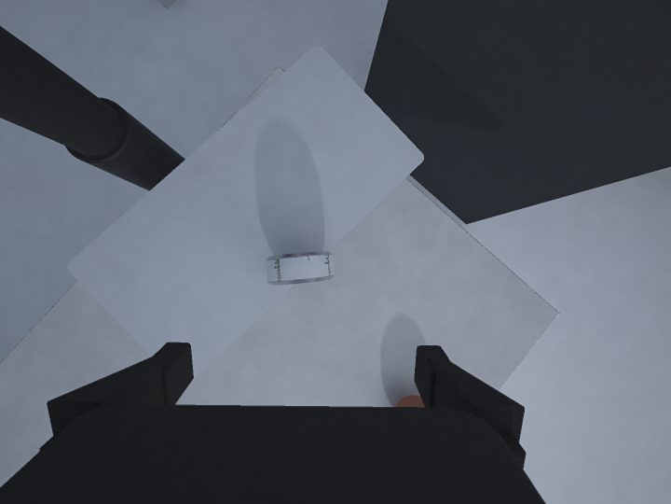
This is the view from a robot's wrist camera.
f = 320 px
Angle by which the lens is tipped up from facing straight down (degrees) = 4
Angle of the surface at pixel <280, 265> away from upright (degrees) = 62
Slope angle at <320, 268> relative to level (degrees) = 37
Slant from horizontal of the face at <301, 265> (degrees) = 5
